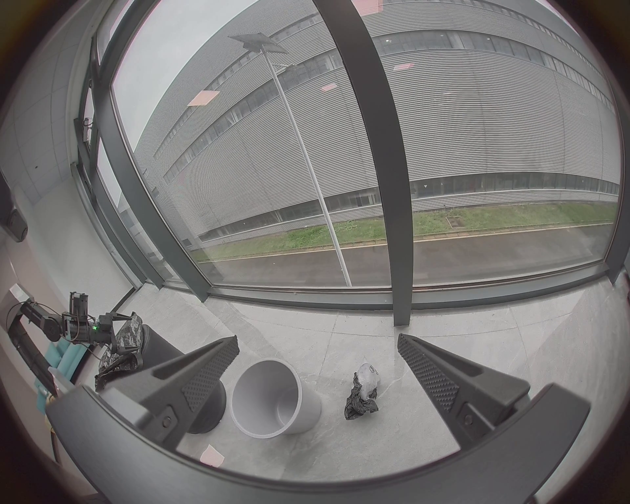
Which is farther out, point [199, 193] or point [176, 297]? Point [176, 297].
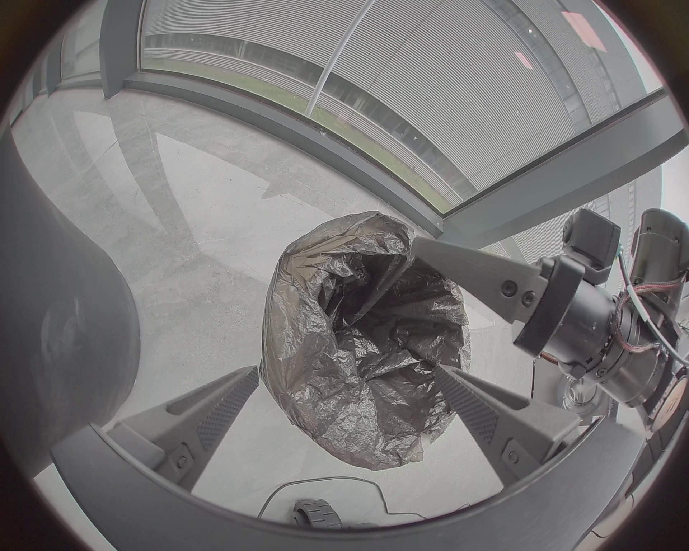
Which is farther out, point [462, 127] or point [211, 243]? Point [462, 127].
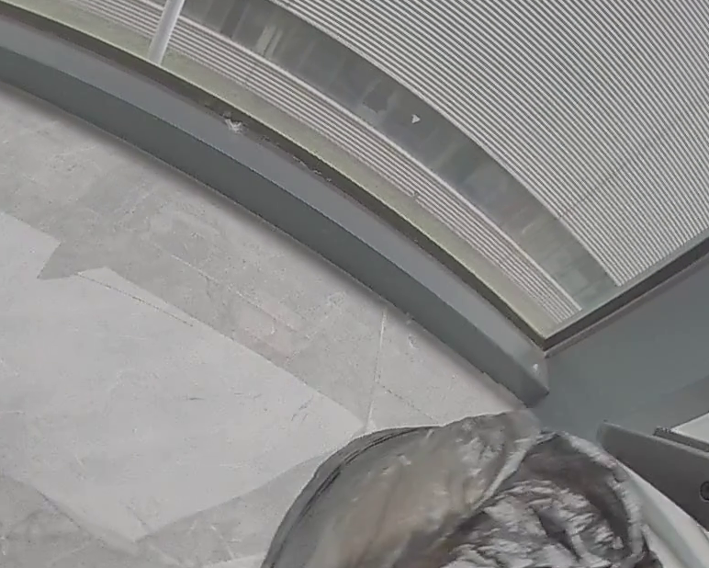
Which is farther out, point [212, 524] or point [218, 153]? Point [218, 153].
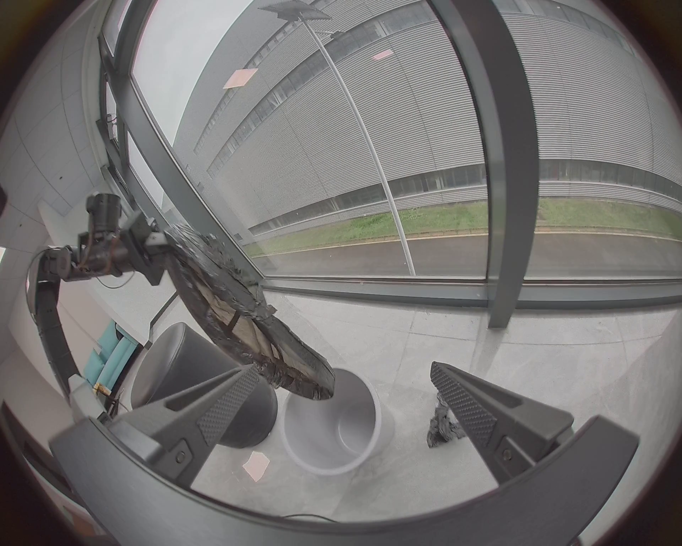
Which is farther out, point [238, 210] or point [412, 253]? Point [238, 210].
